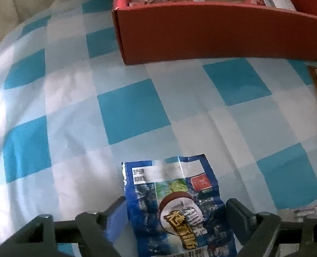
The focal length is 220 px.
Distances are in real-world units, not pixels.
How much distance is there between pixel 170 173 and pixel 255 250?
0.086 m

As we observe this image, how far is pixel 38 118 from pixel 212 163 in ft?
0.556

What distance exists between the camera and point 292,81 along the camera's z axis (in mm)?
207

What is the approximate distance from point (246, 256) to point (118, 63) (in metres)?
0.211

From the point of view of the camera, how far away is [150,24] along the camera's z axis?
17.9 centimetres

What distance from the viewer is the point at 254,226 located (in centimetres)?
9.0

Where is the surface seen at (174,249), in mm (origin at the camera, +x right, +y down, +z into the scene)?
(9, 76, 123)

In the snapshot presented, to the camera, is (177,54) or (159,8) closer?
(159,8)

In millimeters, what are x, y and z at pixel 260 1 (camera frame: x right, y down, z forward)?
(139, -188, 251)

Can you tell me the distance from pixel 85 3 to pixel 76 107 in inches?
8.18

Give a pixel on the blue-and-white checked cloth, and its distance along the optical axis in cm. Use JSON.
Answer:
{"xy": [73, 123], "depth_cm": 19.0}

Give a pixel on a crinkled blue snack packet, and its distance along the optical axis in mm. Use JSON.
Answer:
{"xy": [179, 212], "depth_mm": 130}

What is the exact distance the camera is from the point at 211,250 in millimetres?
121

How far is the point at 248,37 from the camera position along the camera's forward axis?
0.633 ft

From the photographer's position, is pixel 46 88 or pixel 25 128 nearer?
pixel 25 128

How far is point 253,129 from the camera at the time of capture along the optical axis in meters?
0.181

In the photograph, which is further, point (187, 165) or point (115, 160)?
point (115, 160)

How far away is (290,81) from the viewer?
20.7cm

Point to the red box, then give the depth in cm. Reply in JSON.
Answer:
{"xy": [235, 32], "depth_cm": 18.8}

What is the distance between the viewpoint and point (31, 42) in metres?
0.255
